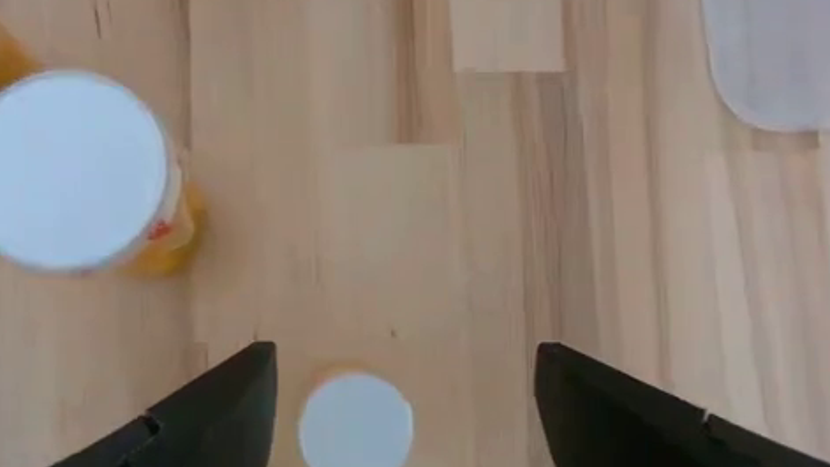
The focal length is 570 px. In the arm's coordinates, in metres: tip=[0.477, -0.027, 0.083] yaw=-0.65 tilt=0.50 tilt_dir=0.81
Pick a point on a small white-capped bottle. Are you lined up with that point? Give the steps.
Small white-capped bottle: pixel (358, 432)
Spot straight below the gripper: (375, 355)
Gap right in the picture ~ -0.009 m
Gap up in the picture ~ -0.017 m
Picture right, in the arm's axes = (cos(yaw), sin(yaw)) = (cos(-0.65), sin(-0.65)) = (0.796, -0.605)
Picture up, in the arm's axes = (-sin(yaw), cos(yaw)) = (0.605, 0.796)
Move = gap right * picture right + gap up * picture up = -0.009 * (0.796, -0.605) + (-0.017) * (0.605, 0.796) = (-0.017, -0.008) m
Target = tip + move = (0.477, -0.027) + (-0.017, -0.008) = (0.460, -0.035) m
Length of the move = sqrt((-0.017)**2 + (-0.008)**2) = 0.019 m
Lined up (within 0.02 m)? 0.019 < 0.02, so yes
